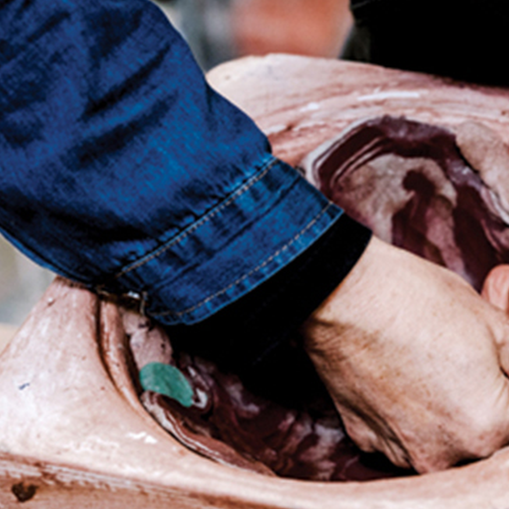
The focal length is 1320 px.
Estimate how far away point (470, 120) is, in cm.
70.4
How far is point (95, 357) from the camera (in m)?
0.60
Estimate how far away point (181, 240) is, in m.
0.57
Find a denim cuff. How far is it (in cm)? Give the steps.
Pixel: (228, 246)
Opposite edges: (141, 304), (317, 190)
Span in pixels = √((317 − 141)² + (304 − 190)²) = 210 px
Physical span ≈ 9.2 cm
Depth = focal length × physical span ÷ span in pixels = 1320 × 9.2 ÷ 210 = 57.8 cm
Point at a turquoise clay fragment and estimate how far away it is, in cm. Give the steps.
Pixel: (166, 382)
Opposite edges: (141, 368), (193, 398)
Span in pixels = √((193 − 141)² + (398 − 368)²) = 60 px
Physical span ≈ 2.8 cm
Depth = focal length × physical span ÷ span in pixels = 1320 × 2.8 ÷ 60 = 61.6 cm
